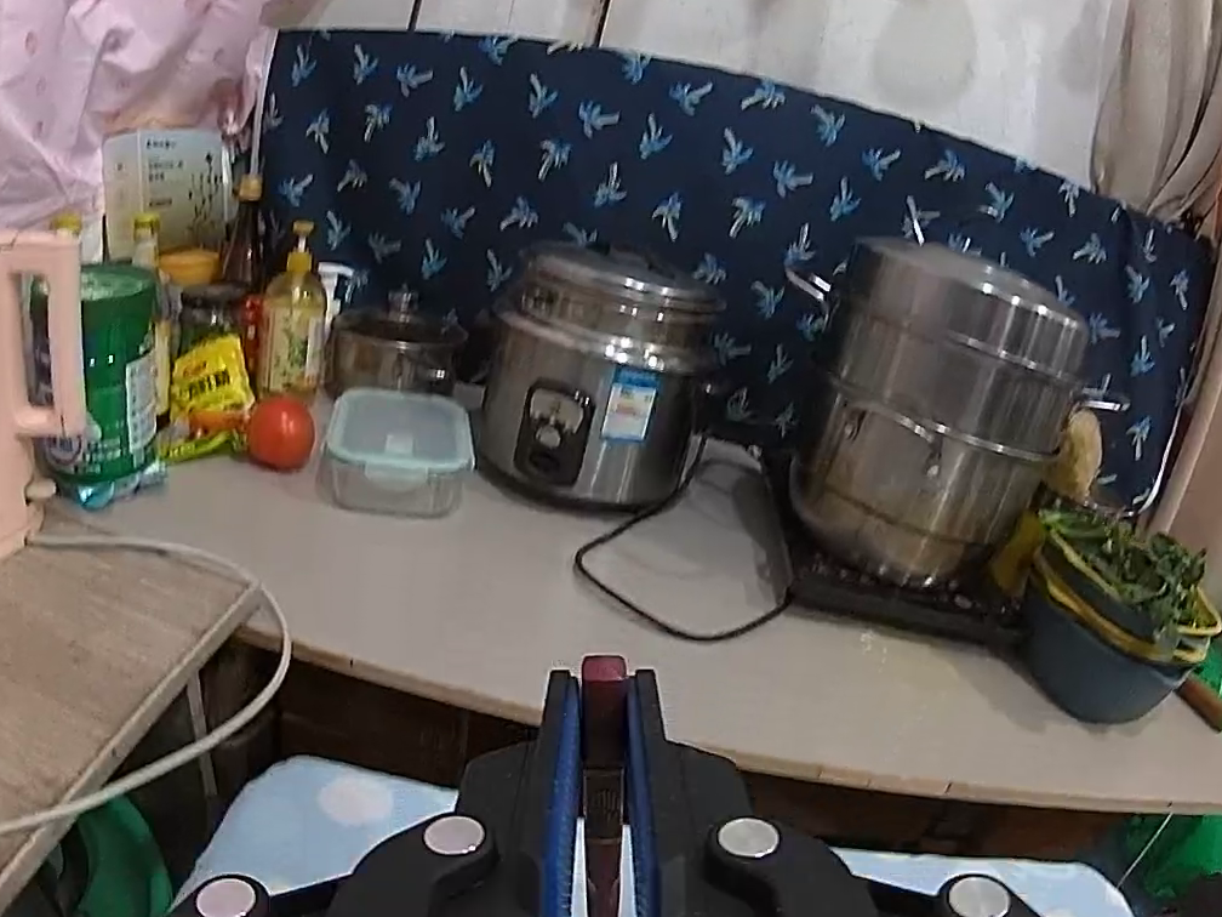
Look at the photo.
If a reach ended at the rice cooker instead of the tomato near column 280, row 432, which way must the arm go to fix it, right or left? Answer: left
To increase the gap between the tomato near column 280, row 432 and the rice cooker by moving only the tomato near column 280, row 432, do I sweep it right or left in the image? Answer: left
